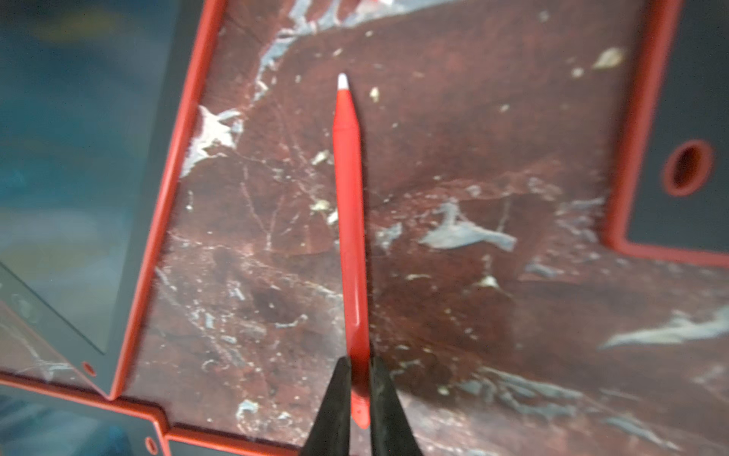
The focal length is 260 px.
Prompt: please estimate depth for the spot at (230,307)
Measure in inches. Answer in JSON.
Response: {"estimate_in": 4.4}

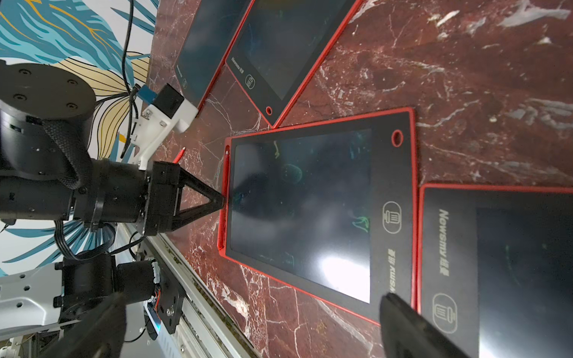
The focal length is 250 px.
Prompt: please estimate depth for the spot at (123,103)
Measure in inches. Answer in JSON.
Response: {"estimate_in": 23.3}

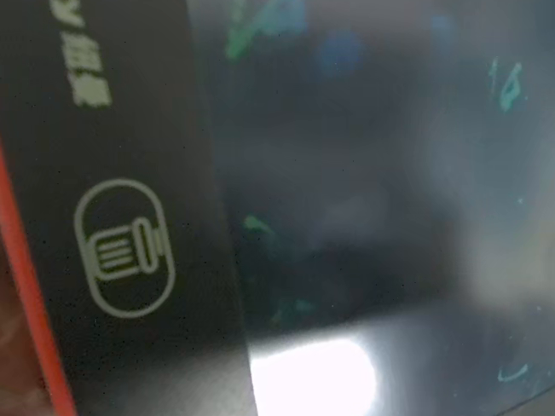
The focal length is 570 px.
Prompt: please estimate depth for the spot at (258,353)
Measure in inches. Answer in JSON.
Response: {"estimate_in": 4.1}

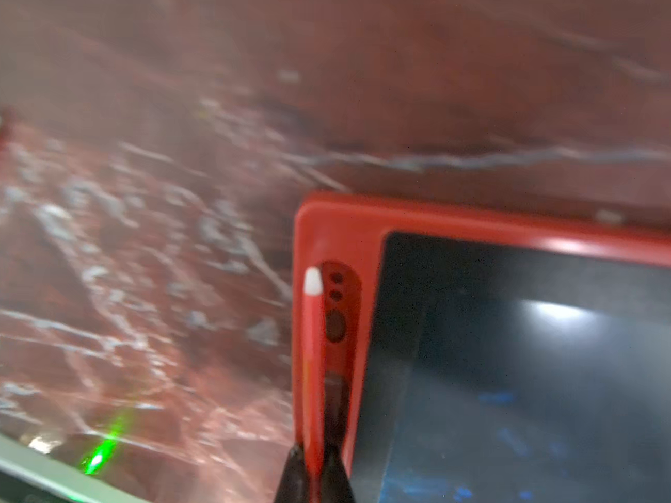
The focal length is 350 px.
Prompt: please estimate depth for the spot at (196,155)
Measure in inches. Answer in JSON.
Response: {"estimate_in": 2.3}

